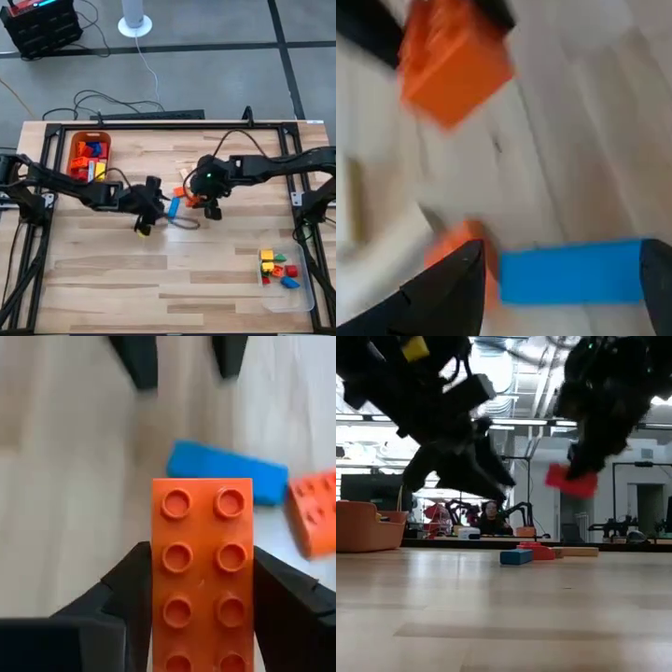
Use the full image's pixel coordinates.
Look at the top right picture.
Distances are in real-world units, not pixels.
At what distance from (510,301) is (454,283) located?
114 mm

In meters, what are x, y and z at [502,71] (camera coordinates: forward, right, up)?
(0.119, 0.000, 0.028)

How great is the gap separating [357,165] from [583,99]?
0.176m

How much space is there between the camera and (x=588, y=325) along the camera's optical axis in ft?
0.561

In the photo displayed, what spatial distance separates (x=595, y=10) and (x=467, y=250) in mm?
198

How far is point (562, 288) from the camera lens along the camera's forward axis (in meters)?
0.169

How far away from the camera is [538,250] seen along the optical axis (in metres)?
0.184

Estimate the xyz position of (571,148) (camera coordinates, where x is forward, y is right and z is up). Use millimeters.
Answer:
(213, 37, 10)

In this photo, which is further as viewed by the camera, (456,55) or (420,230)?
(420,230)

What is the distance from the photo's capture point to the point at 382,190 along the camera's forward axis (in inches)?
10.90

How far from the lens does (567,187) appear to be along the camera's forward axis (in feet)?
0.671

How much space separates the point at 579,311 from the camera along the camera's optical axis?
0.176m

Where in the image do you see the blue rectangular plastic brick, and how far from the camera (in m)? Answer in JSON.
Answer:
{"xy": [571, 273], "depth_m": 0.170}

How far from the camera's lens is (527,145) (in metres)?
0.229

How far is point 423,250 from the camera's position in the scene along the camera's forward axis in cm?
23.7

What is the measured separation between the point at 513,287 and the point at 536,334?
0.082 feet

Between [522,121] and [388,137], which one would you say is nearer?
[522,121]

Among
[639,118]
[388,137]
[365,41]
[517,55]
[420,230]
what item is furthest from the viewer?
[388,137]
